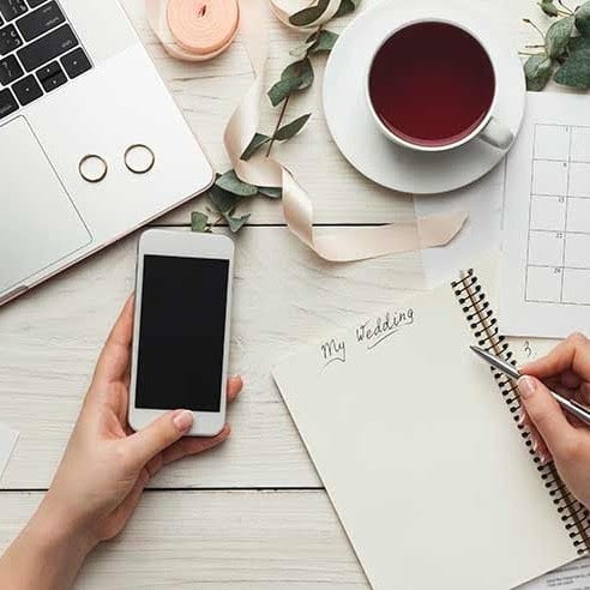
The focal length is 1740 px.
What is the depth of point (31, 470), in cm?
122.8
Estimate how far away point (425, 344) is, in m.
1.229
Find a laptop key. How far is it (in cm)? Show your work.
Pixel: (47, 48)
Edge pixels: (20, 61), (73, 34)
Size in the image = sqrt((73 - 20)**2 + (61 - 34)**2) = 59 px
True size ~ 4.1 cm
Distance from the camera = focal length * true size / size in the image = 1740 * 4.1 / 59 = 120.9 cm
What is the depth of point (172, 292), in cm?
121.1
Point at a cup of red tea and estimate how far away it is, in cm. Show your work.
Pixel: (434, 88)
Edge pixels: (380, 44), (509, 145)
Size in the image = sqrt((509 - 380)**2 + (145 - 44)**2) = 164 px
True size ~ 11.1 cm
Distance from the camera = focal length * true size / size in the image = 1740 * 11.1 / 164 = 117.8 cm
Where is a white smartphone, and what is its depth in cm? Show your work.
Pixel: (181, 327)
Edge pixels: (186, 232), (188, 433)
Size in the image = sqrt((188 - 186)**2 + (433 - 232)**2) = 201 px
True size ~ 14.0 cm
Distance from the camera = focal length * true size / size in the image = 1740 * 14.0 / 201 = 121.2 cm
